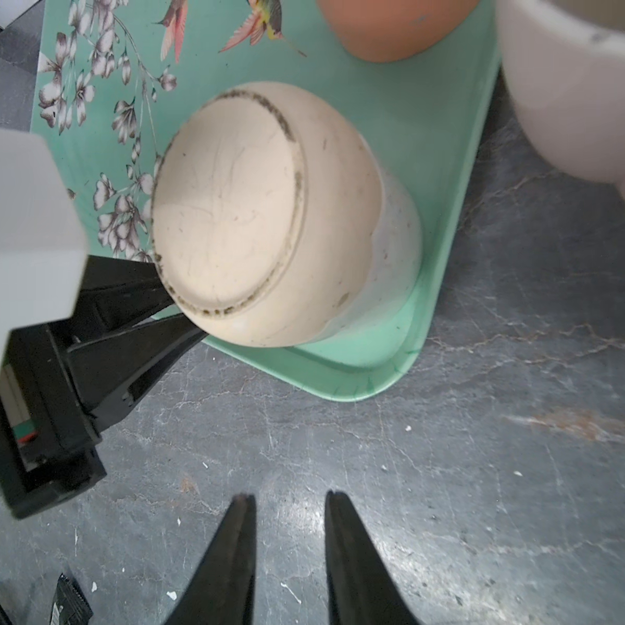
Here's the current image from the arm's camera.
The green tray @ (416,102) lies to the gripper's right.
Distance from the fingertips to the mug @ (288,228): 73 millimeters.
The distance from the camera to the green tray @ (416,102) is 171 millimeters.
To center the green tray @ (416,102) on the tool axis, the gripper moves 60 millimeters right and 97 millimeters up.
